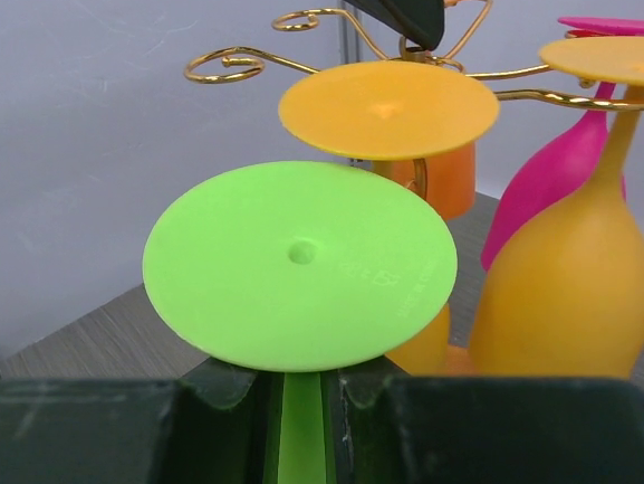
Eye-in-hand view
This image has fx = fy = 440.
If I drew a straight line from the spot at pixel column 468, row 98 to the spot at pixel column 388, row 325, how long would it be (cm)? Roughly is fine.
Approx. 10cm.
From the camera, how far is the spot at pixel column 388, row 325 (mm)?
Approx. 92mm.
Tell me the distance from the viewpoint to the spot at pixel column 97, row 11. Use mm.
Approx. 522mm.
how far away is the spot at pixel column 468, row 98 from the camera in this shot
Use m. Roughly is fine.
Approx. 0.15m.
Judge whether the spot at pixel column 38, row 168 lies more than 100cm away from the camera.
No.
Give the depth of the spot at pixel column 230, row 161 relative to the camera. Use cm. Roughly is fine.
Approx. 73cm.
